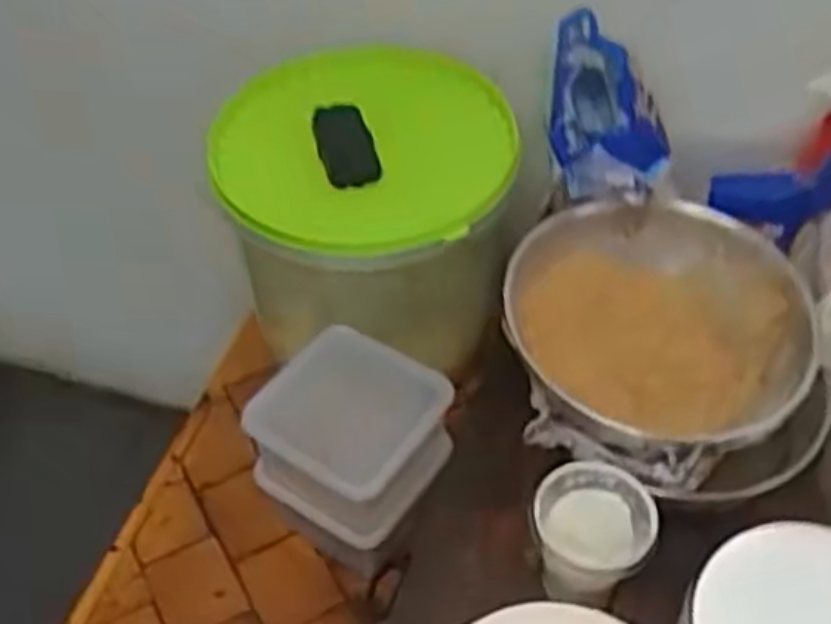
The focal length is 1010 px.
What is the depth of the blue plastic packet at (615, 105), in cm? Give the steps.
Edge pixels: (589, 8), (608, 196)
True size ≈ 16.9 cm
Size in pixels = √((608 - 589)² + (196 - 8)²) = 189 px
Distance from the camera = focal length × true size / size in pixels = 1010 × 16.9 / 189 = 90.3 cm
